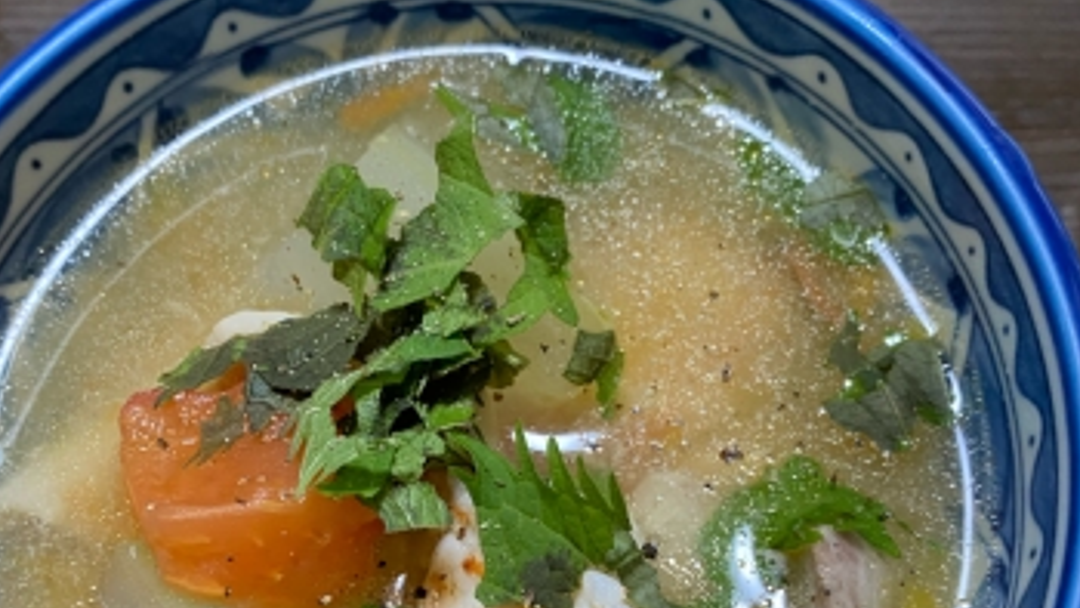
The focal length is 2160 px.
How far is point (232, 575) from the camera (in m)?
0.259
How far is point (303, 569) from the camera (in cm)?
26.0
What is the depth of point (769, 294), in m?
0.280
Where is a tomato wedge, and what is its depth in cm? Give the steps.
Location: (242, 513)
Opposite edges: (121, 430), (362, 597)
Size in pixels = sqrt((362 - 121)**2 + (597 - 430)**2) = 293 px
Physical size ~ 3.5 cm
Depth = focal length * physical size / size in pixels = 2160 * 3.5 / 293 = 25.8 cm
